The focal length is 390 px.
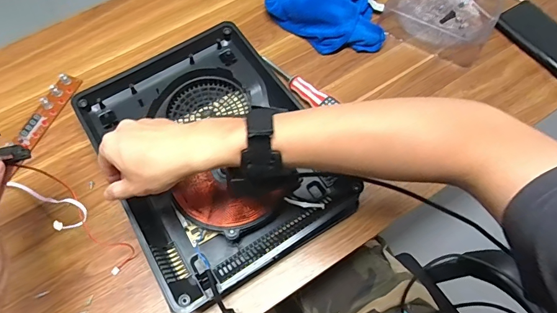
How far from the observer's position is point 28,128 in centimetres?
55.6

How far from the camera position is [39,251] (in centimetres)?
49.0

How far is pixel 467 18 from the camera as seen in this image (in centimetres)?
71.3

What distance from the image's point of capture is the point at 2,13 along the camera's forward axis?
1992 mm

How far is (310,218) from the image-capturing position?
1.717ft

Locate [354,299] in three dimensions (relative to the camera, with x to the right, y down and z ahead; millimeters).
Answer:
(121, 233, 656)

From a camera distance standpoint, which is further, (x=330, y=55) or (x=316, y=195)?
(x=330, y=55)

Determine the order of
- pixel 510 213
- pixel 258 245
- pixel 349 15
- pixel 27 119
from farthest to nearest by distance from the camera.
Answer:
pixel 349 15 → pixel 27 119 → pixel 258 245 → pixel 510 213

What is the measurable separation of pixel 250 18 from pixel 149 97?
240 mm

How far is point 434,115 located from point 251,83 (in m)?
0.318

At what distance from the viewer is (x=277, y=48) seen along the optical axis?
2.169ft

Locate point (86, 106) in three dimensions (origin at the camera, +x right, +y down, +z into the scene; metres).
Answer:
(-0.281, -0.073, 0.540)

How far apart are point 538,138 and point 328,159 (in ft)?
0.520

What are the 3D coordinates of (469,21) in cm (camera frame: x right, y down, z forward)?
(33.3, -23.8, 70.8)

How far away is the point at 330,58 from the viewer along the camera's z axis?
0.651 meters

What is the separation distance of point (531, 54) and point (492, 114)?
0.430 meters

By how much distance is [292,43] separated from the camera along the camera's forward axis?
66.8 centimetres

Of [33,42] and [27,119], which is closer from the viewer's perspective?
[27,119]

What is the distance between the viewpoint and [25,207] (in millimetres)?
512

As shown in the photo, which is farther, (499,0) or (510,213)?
(499,0)

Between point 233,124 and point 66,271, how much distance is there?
0.327 metres

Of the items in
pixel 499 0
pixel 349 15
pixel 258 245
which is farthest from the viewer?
pixel 499 0

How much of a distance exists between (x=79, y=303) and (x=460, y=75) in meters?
0.643
